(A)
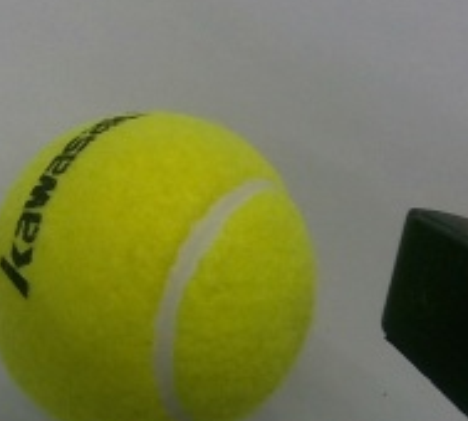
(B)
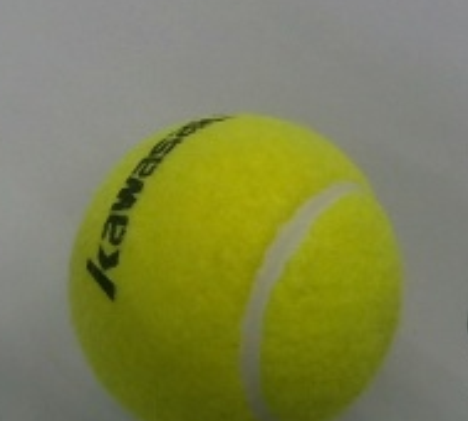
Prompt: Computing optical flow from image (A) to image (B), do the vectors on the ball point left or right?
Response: right

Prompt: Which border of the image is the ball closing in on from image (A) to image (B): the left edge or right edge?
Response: right edge

